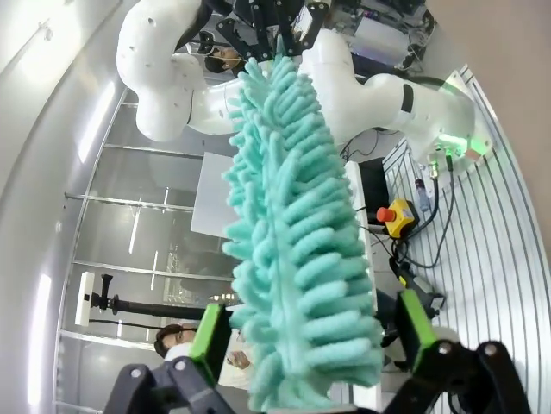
- pixel (127,318) camera range: 2.13 m
- pixel (42,162) camera range: 1.92 m
- pixel (108,252) camera range: 2.41 m
- pixel (90,364) camera range: 1.89 m
- pixel (135,345) camera range: 2.06 m
